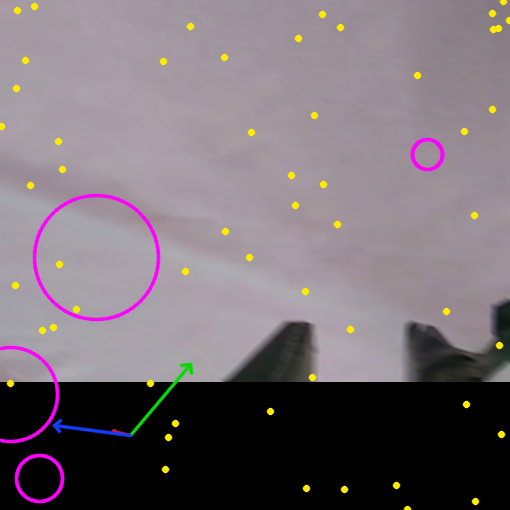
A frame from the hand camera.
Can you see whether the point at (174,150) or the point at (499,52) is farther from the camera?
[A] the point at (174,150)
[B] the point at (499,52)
A
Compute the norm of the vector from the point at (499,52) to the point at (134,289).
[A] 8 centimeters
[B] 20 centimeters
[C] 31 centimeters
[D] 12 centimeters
B
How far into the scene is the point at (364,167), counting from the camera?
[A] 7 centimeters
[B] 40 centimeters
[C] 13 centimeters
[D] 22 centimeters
D
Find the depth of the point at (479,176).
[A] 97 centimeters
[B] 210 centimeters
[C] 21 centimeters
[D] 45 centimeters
C
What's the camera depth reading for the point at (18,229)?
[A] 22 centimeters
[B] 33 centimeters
B
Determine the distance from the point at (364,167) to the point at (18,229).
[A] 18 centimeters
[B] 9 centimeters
A
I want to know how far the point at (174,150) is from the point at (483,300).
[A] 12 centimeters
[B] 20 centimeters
A
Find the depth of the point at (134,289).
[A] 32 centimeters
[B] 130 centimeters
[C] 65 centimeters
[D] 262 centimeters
A
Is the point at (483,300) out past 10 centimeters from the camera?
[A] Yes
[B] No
A
